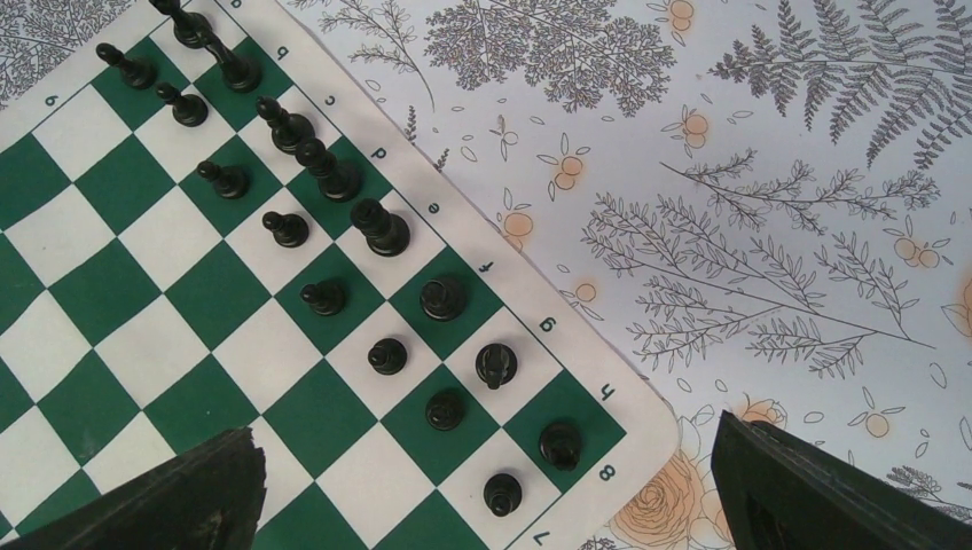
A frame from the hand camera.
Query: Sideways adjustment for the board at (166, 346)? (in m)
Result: left: 0.150 metres
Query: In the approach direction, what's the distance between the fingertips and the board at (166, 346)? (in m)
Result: roughly 0.111 metres
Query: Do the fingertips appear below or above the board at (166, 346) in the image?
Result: below
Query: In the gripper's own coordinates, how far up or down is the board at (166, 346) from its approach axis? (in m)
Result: down: 0.050 metres
